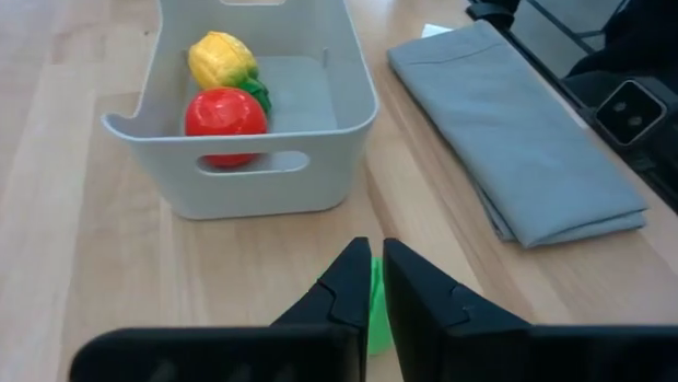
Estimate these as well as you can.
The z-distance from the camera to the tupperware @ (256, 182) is 20 centimeters.
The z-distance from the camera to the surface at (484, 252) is 24 centimeters.
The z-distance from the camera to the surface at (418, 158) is 28 centimeters.
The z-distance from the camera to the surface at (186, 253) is 22 centimeters.
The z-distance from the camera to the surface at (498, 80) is 33 centimeters.
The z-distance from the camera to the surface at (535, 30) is 224 centimeters.
